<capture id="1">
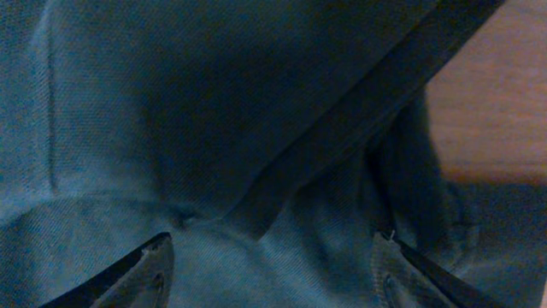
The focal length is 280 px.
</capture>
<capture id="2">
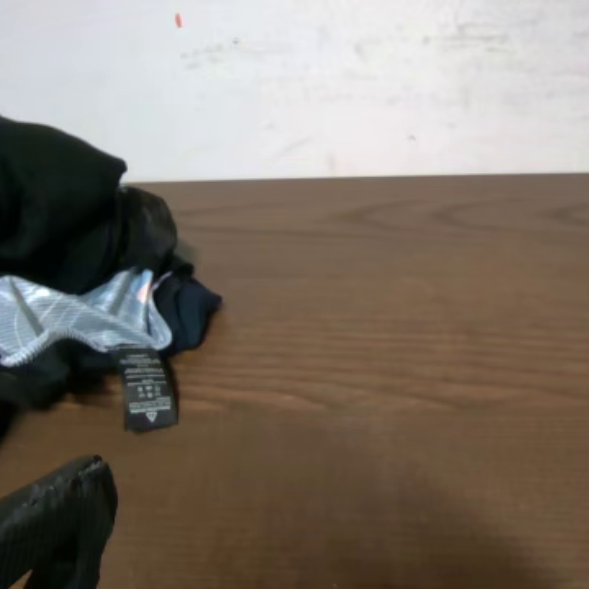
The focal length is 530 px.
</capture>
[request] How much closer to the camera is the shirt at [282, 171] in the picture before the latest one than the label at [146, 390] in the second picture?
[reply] 196 mm
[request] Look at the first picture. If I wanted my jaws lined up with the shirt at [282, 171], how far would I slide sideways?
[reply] 4 mm right
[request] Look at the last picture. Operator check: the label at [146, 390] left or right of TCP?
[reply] Left
